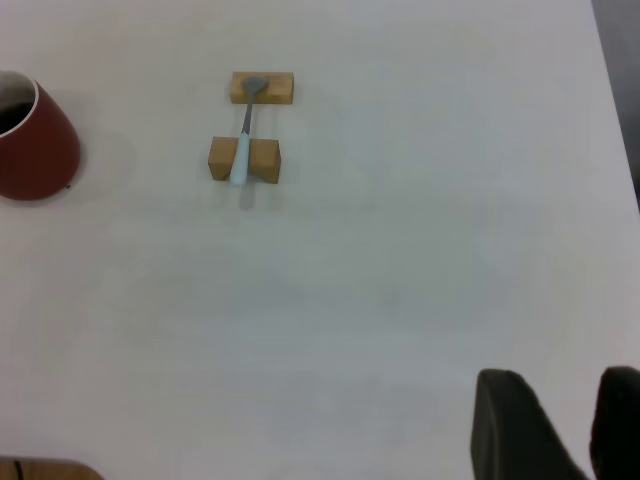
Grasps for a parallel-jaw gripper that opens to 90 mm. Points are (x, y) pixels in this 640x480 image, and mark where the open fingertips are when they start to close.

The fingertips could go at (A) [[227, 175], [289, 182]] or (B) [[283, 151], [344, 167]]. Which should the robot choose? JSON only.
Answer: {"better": "A", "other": "finger_hits_object"}

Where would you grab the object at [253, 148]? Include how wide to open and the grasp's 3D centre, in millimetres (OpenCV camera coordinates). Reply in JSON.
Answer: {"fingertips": [[228, 173], [288, 178]], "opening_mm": 57, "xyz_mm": [-52, -64, 563]}

